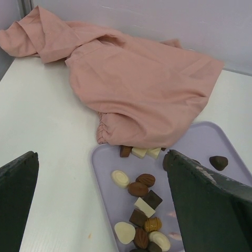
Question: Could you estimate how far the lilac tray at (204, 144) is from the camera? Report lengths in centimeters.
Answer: About 50.9 cm from the camera.

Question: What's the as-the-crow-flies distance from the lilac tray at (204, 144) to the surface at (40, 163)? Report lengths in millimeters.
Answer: 346 mm or so.

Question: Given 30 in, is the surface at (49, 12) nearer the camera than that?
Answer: Yep

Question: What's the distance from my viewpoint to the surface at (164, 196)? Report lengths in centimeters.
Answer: The surface at (164, 196) sits about 42.7 cm away.

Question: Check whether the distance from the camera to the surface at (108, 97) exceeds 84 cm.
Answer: Nope

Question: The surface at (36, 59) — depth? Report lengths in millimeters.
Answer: Roughly 556 mm.

